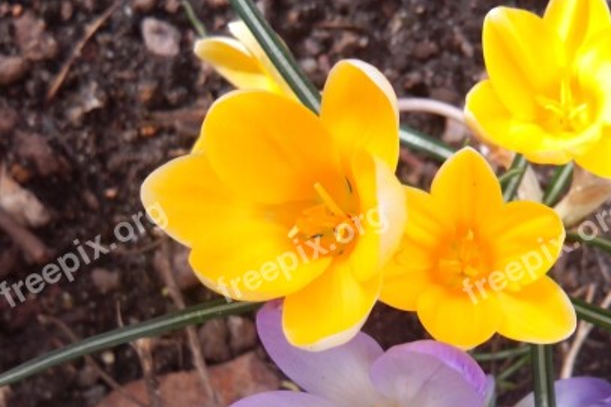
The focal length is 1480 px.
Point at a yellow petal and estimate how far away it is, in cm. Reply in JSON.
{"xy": [254, 260], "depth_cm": 25.2}
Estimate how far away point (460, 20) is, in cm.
35.7
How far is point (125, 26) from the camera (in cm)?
35.4
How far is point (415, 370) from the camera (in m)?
0.245
